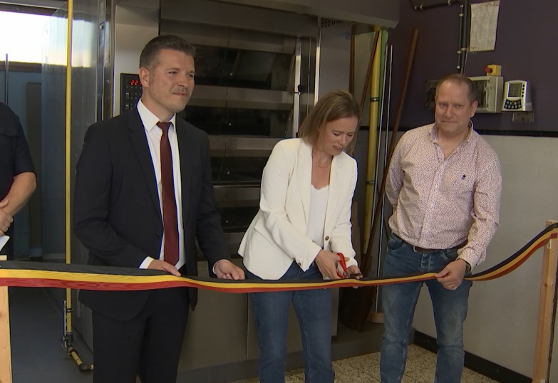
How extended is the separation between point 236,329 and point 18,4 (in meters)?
2.94

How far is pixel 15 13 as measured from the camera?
432 cm

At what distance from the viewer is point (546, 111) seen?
3131 millimetres

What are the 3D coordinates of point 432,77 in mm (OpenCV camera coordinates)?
(1020, -758, 3783)

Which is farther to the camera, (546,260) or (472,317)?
(472,317)

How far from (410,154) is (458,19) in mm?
1354

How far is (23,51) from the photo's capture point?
4.45 m

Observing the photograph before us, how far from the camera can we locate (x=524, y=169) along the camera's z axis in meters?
3.28

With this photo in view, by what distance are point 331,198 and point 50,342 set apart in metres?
2.28

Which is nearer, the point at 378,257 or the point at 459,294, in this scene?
the point at 459,294

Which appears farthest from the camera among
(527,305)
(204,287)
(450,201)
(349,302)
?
(349,302)

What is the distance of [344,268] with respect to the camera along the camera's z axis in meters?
2.28

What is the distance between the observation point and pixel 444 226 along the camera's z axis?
259cm

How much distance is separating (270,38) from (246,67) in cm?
24

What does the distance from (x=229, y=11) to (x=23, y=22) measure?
2.06 meters

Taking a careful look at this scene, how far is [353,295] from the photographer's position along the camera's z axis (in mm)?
3951

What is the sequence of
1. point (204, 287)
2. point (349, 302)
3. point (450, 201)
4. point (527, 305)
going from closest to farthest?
point (204, 287) < point (450, 201) < point (527, 305) < point (349, 302)

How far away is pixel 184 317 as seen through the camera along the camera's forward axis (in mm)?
2071

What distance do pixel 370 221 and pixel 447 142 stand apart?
1524mm

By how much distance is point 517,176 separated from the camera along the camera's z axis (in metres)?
3.32

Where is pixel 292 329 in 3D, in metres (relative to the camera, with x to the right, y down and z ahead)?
(0.08, 0.84, 3.48)

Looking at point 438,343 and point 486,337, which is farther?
point 486,337

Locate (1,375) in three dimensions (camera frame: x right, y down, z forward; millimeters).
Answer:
(-714, 473, 1465)
